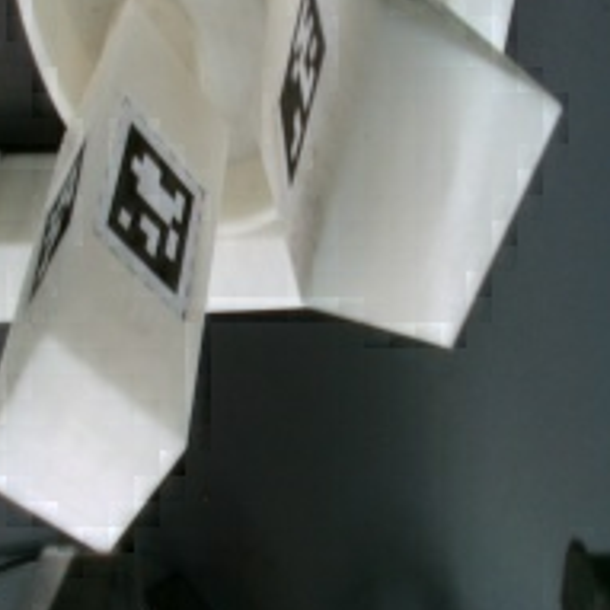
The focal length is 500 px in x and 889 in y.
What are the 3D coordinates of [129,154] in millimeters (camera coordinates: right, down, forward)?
(-44, -21, 127)

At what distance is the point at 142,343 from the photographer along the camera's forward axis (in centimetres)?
11.8

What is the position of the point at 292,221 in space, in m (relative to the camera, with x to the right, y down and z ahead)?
(-0.003, -0.009, 0.101)

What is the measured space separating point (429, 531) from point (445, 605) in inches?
2.48

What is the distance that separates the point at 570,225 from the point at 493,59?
17.3 centimetres

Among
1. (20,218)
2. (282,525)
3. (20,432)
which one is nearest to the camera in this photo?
(20,432)

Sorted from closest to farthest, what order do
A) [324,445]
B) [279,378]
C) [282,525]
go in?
[279,378], [324,445], [282,525]

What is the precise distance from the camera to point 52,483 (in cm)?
12.0

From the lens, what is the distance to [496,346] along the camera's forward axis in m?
0.256

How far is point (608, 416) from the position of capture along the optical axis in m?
0.287

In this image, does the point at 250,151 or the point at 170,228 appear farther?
the point at 250,151

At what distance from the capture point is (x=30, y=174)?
0.185 m

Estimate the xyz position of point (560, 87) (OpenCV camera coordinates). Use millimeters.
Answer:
(101, -48, 199)

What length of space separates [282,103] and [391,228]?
0.127 feet

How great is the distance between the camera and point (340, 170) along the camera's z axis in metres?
0.084

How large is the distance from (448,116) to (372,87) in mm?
13

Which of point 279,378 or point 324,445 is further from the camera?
point 324,445

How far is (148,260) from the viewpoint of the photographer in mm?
125

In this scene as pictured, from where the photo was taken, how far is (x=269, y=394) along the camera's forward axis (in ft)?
0.845

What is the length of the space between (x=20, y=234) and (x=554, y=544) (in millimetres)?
331

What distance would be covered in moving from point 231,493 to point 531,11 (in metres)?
0.204

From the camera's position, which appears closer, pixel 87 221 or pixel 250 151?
pixel 87 221

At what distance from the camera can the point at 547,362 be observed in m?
0.264
